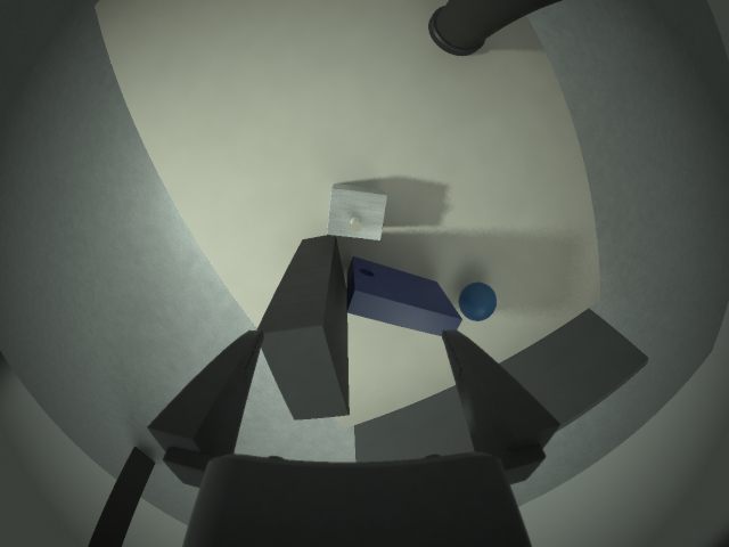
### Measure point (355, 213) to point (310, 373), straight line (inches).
8.2

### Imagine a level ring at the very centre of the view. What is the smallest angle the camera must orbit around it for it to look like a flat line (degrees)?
67

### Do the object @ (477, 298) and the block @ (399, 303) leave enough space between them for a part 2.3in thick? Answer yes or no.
no

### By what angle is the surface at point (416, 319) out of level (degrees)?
0

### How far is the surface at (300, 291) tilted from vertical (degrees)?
0

